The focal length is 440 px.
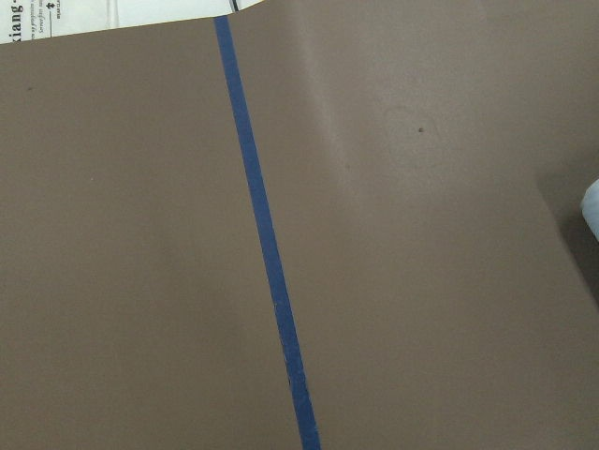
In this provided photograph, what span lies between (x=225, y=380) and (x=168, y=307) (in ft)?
0.178

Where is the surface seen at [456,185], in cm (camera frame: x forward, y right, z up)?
(29.8, 10.7, 2.9)

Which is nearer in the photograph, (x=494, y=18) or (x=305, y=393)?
(x=305, y=393)

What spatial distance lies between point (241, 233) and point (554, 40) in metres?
0.288

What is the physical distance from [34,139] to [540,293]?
1.128 ft

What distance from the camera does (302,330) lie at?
0.862 ft

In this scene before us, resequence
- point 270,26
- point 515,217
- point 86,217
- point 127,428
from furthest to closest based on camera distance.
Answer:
point 270,26 → point 515,217 → point 86,217 → point 127,428

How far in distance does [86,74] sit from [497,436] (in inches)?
13.81

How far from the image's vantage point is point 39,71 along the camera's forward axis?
29.7 centimetres

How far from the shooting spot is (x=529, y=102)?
322 millimetres

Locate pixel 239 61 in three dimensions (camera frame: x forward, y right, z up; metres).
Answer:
(0.312, -0.044, 0.119)

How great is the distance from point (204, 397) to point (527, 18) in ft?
1.201

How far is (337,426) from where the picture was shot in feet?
0.817

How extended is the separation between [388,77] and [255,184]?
129 millimetres

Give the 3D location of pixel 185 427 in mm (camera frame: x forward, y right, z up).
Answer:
(243, -64, -112)

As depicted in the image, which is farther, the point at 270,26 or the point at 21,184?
the point at 270,26

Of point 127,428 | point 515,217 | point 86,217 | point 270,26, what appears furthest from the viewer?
point 270,26

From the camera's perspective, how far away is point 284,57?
1.037 feet

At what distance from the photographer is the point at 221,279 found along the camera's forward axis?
26.8 cm

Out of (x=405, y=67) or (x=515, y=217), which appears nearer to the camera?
(x=515, y=217)

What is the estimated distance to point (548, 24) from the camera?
1.131ft

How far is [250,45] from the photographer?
31.7 centimetres

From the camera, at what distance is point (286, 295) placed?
0.268 metres
